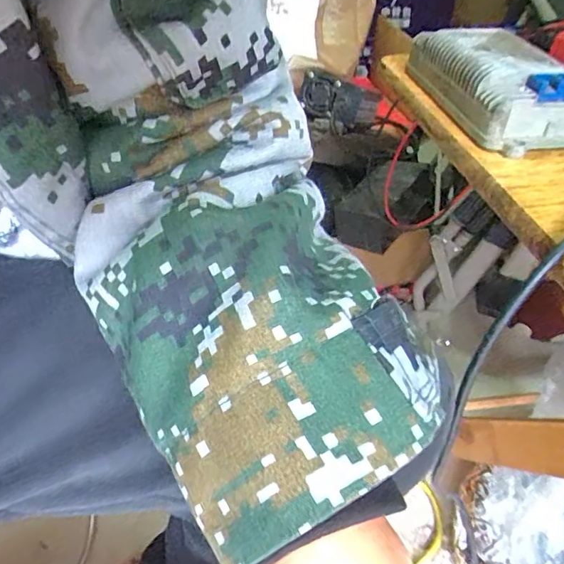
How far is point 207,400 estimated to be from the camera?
0.18 m

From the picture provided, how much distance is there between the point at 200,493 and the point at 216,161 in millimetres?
142

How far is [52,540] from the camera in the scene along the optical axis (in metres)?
0.64

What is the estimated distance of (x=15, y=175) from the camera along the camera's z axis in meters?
0.21

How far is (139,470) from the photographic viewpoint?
0.25m

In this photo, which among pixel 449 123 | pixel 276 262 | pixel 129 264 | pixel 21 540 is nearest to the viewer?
pixel 276 262

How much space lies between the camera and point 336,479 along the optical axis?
0.16 m

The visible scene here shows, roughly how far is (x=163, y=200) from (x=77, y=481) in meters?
0.16

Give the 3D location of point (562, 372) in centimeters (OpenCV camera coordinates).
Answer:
(37.3, 12.1, 64.5)

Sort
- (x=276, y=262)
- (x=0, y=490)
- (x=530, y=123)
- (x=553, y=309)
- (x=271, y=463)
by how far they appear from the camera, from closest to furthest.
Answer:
(x=271, y=463) → (x=276, y=262) → (x=0, y=490) → (x=530, y=123) → (x=553, y=309)

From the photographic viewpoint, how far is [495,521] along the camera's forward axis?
0.60m

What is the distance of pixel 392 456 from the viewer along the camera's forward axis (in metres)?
0.16

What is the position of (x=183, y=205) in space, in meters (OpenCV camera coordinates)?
(-0.041, -0.031, 0.203)

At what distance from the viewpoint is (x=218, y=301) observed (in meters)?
0.19

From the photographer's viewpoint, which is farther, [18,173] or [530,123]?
[530,123]

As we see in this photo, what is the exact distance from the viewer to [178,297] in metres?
0.19

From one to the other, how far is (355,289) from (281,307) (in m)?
0.04

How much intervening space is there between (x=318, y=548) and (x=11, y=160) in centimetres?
18.9

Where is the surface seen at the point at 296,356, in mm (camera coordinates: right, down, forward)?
(5, 27, 173)

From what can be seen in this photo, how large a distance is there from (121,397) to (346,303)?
0.15 metres

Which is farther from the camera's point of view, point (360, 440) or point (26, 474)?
point (26, 474)

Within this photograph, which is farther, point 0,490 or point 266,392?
point 0,490

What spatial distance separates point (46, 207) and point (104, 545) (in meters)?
0.58
